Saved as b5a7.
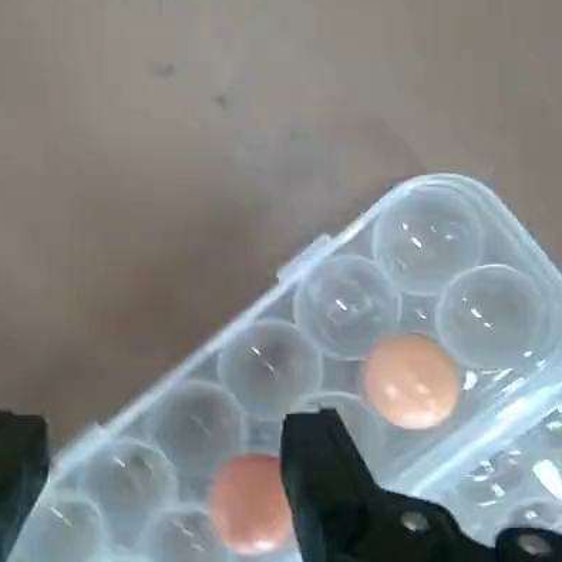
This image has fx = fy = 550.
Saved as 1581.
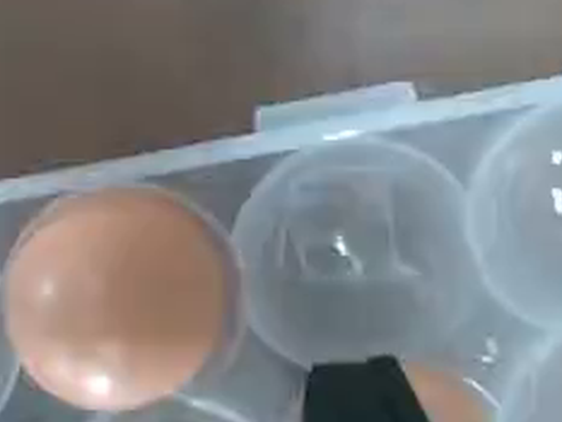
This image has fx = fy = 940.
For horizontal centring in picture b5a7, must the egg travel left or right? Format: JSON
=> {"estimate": "left"}
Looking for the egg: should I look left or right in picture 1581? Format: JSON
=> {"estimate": "left"}
